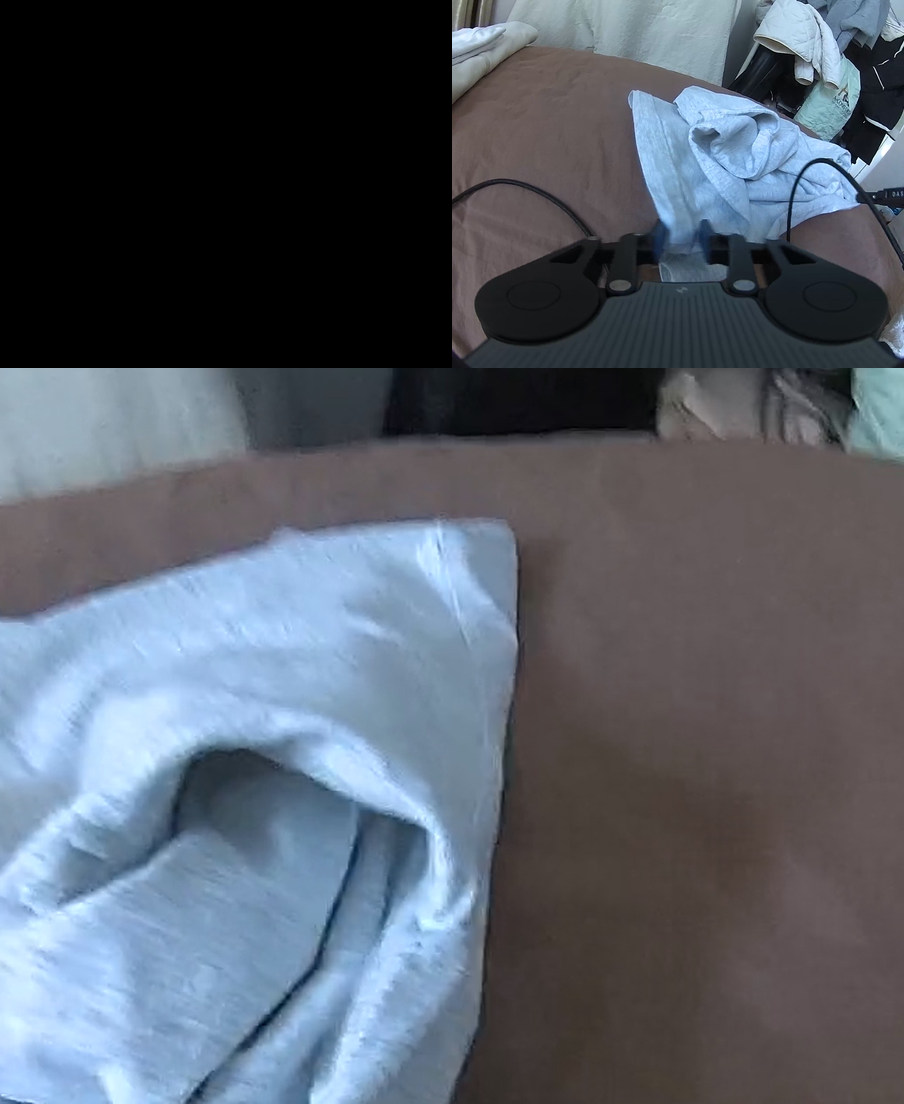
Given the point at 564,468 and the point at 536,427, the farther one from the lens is the point at 536,427.
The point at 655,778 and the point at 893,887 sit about 8.0 centimetres from each other.
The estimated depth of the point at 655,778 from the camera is 31.9 centimetres.
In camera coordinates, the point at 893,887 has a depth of 28.6 centimetres.
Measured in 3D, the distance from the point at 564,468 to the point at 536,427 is 34.2 centimetres.
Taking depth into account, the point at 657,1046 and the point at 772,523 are 28.5 centimetres apart.
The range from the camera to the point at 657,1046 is 24.4 centimetres.
